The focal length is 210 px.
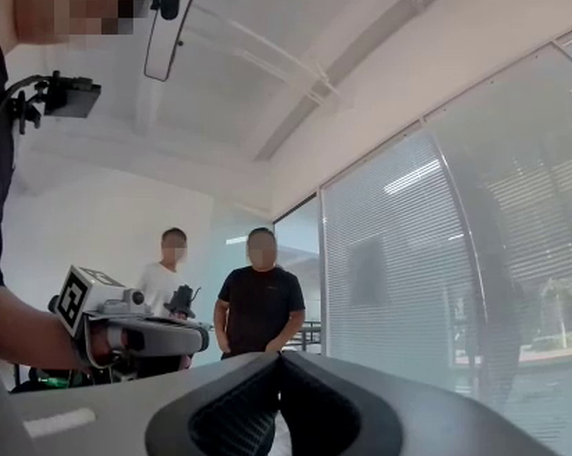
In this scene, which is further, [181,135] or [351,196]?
[181,135]

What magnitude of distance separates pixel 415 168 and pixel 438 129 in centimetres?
28.2

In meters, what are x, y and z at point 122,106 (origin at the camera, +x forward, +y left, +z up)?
(2.003, 1.958, 1.529)

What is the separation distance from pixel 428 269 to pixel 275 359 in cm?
118.0

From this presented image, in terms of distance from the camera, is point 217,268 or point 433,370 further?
point 217,268

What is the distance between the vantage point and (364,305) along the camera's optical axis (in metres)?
1.256

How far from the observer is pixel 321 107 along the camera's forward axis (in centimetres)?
230.2

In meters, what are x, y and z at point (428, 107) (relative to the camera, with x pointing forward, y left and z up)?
(1.149, -0.929, 0.811)

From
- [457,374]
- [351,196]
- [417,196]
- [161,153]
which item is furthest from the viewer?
[161,153]

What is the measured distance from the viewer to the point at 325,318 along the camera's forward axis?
4.928 feet

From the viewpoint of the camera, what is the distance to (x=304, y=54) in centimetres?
178.7

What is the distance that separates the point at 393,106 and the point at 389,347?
1686mm

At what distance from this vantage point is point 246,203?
101.97 inches

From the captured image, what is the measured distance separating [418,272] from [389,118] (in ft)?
3.777

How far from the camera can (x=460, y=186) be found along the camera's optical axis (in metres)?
0.917

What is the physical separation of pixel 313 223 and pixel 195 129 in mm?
1944

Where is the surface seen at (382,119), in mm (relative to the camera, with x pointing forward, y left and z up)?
(1485, -747, 854)

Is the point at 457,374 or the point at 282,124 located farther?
the point at 282,124

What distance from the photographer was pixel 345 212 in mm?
1639

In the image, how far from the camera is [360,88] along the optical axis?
5.898 ft

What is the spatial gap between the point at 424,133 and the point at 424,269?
0.854 m

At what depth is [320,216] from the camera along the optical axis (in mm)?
1869

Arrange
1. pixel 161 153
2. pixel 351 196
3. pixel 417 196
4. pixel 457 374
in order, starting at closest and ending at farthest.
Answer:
pixel 457 374, pixel 417 196, pixel 351 196, pixel 161 153
